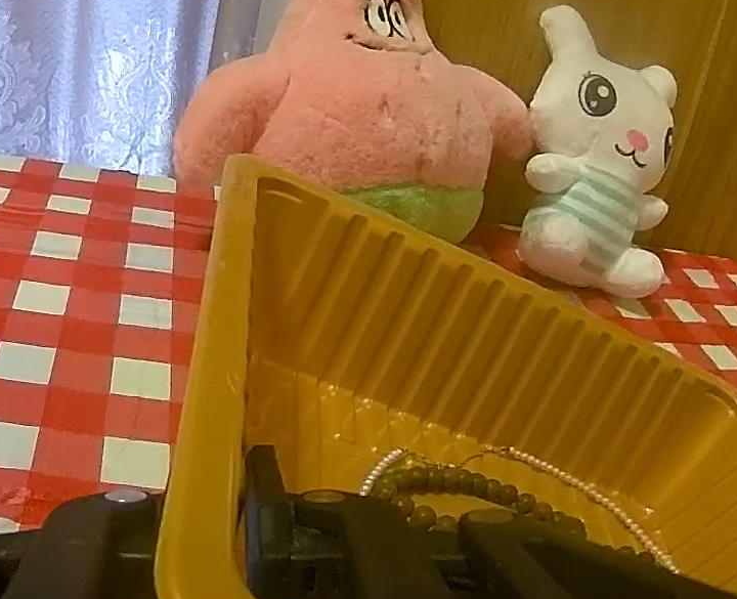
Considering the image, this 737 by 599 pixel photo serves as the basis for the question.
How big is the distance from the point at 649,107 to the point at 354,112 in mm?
217

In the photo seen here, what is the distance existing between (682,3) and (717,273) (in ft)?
0.733

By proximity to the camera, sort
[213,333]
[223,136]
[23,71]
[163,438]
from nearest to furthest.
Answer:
[213,333] < [163,438] < [223,136] < [23,71]

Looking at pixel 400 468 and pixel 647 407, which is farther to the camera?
pixel 647 407

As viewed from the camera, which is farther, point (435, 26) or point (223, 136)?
point (435, 26)

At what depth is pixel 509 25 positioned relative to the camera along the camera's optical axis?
50.6cm

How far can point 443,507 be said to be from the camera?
253 mm

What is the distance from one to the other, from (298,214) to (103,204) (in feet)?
0.781

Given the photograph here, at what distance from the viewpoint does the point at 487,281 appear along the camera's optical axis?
0.290 m

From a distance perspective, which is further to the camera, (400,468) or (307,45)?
(307,45)

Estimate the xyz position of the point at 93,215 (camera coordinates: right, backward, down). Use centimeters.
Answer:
(-16.7, -44.5, -5.2)

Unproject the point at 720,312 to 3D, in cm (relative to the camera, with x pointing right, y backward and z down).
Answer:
(27.3, -54.5, 1.2)

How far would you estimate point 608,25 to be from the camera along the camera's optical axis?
52.0 centimetres

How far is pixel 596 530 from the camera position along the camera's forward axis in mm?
287

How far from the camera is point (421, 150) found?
0.405 metres

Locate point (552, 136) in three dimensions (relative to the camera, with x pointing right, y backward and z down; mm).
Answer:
(121, -478, -103)

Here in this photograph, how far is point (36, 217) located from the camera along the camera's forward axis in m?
0.422

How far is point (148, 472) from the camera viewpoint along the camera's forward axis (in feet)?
0.921

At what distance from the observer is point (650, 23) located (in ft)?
1.721

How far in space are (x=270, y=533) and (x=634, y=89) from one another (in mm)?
457

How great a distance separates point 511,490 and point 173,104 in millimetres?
1187

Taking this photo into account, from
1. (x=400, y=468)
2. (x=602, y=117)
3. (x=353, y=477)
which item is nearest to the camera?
(x=353, y=477)

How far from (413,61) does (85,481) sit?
0.280 metres
